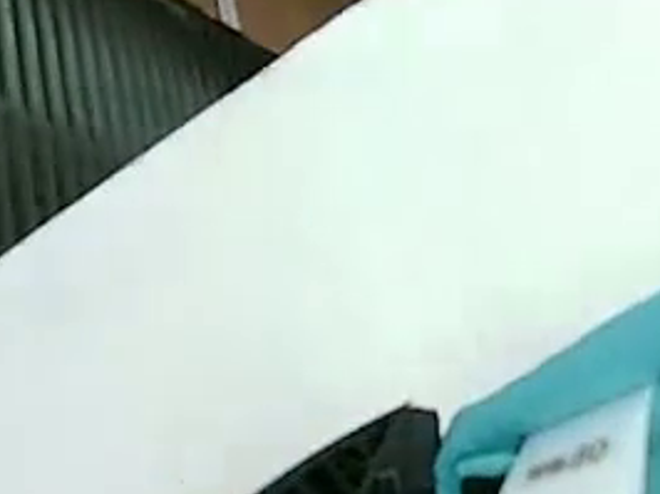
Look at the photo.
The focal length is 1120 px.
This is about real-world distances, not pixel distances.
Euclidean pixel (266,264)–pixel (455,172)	3.2 inches
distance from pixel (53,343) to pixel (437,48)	7.7 inches
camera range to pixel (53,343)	18.3 inches
